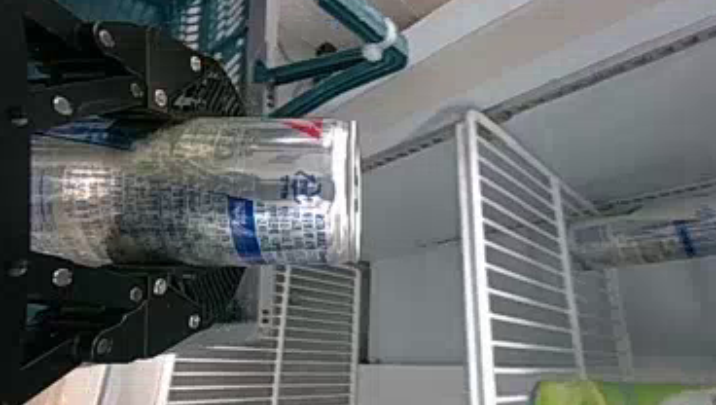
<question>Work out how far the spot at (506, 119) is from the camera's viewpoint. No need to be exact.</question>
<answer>342 millimeters</answer>
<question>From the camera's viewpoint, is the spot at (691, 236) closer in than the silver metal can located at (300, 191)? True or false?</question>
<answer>false</answer>
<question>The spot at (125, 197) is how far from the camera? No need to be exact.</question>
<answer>141 millimeters</answer>
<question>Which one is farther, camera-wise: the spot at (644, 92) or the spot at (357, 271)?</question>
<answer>the spot at (357, 271)</answer>
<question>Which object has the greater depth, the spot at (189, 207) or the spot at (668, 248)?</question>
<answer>the spot at (668, 248)</answer>
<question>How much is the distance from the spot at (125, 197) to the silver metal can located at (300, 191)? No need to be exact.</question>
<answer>57 millimeters</answer>
